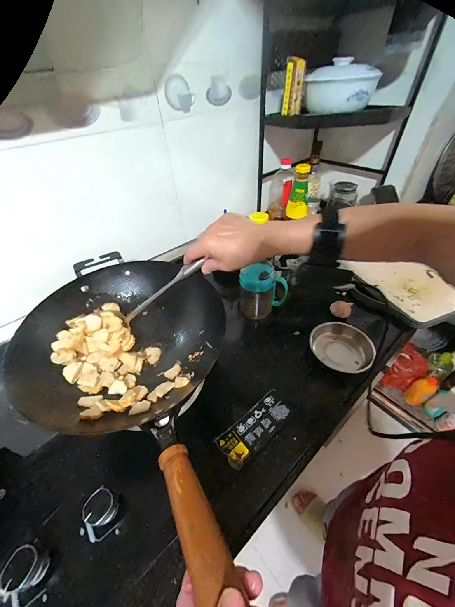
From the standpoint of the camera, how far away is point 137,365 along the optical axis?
0.437m

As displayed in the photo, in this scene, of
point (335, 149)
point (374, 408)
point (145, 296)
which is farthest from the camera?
point (374, 408)

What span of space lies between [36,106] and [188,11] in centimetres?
34.2

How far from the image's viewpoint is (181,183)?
0.715 m

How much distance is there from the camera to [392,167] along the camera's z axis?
0.934 m

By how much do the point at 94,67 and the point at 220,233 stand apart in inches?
15.32

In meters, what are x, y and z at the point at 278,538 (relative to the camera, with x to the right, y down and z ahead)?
(0.193, 0.883, 0.893)

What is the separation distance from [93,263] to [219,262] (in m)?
0.309

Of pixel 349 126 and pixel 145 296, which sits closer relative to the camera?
pixel 145 296

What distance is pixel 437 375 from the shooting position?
1064mm

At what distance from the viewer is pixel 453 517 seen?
0.163 metres

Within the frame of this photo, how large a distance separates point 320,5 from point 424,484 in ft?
2.762

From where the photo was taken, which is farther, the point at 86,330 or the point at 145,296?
the point at 145,296

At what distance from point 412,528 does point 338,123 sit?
0.750 m

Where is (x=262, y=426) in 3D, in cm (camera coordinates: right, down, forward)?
(6.2, 21.5, 41.7)

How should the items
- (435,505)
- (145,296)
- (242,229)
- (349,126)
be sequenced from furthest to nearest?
1. (349,126)
2. (145,296)
3. (242,229)
4. (435,505)

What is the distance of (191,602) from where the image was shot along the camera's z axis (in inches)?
6.90

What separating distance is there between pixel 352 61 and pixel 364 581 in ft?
2.844

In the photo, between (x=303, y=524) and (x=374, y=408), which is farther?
(x=374, y=408)

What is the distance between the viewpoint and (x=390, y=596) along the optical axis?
0.166 m

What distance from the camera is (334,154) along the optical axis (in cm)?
79.5

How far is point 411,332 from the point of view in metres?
0.555

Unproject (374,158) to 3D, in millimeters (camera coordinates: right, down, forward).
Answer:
(517, -510, 838)
